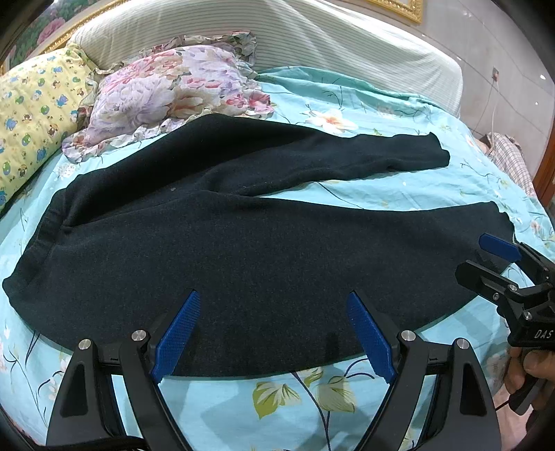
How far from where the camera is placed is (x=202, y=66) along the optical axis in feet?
1.099

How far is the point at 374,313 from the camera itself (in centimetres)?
8.5

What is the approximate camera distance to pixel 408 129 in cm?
36.6

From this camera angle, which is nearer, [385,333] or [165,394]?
[385,333]

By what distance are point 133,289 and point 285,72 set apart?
0.567 metres

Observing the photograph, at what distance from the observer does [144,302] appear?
0.435 feet

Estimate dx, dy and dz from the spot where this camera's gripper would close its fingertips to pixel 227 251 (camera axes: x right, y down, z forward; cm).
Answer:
(-3.5, -2.0, 3.6)

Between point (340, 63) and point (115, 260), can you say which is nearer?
point (115, 260)

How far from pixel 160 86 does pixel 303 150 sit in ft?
1.062

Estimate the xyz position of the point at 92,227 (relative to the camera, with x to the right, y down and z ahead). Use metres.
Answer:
(-0.195, -0.006, 0.171)

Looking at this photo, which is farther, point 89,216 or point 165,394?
point 89,216

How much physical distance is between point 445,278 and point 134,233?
0.298 meters

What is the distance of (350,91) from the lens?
44.4 centimetres

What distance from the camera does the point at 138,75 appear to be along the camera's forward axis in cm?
30.7

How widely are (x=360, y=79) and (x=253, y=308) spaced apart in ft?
2.188

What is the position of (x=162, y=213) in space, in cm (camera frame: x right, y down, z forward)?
(-10.5, -1.9, 18.6)

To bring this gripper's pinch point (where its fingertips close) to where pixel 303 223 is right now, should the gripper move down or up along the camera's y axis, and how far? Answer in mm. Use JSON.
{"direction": "up", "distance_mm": 43}

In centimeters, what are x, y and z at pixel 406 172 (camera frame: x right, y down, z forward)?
(20.7, -9.5, 27.5)

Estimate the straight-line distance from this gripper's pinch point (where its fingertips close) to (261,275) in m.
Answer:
0.026

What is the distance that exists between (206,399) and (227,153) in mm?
262

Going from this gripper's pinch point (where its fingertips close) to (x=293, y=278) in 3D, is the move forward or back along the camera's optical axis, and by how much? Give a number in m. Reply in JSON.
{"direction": "forward", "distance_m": 0.025}

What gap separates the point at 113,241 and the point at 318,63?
61.0cm

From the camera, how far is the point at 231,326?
13.0 cm

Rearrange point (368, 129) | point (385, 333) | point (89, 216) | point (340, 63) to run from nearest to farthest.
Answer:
point (385, 333), point (89, 216), point (368, 129), point (340, 63)

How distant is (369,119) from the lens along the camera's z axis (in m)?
0.402

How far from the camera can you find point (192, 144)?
8.77 inches

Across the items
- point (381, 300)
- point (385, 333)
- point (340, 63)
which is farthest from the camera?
point (340, 63)
